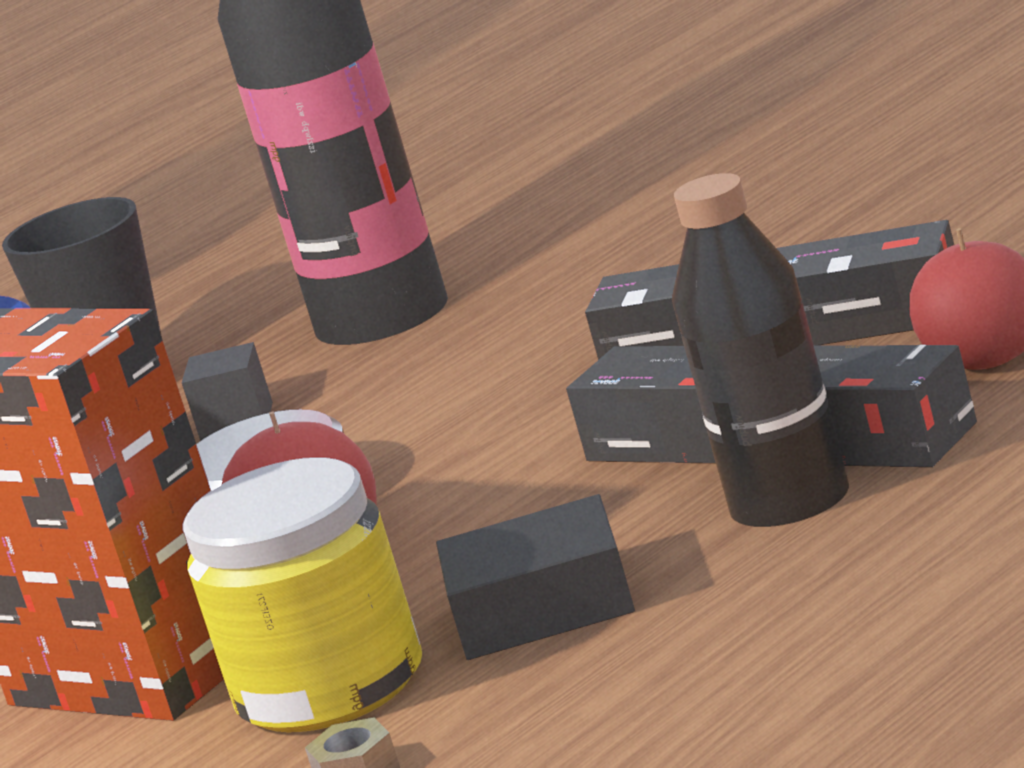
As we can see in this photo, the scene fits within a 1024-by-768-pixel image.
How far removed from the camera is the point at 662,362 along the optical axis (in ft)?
5.894

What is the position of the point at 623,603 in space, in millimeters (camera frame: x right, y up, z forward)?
(48, -95, 1646)

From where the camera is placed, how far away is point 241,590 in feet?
5.241

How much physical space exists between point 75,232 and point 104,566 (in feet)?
1.520

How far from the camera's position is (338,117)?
2.001 m

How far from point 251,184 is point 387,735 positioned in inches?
33.46

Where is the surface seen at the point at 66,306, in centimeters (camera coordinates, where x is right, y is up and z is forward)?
(-23.8, 4.1, 202.5)

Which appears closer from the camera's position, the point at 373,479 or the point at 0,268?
the point at 373,479

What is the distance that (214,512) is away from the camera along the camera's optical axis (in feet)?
5.336

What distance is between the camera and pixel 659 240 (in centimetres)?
207.2

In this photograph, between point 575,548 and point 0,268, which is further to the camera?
point 0,268

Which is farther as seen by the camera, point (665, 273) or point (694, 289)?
point (665, 273)

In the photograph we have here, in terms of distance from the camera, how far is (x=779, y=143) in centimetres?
216.7

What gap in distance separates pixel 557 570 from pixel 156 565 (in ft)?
0.581

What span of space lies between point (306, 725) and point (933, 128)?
0.664 m

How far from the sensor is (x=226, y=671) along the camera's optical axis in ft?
5.357

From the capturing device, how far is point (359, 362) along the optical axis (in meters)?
2.022
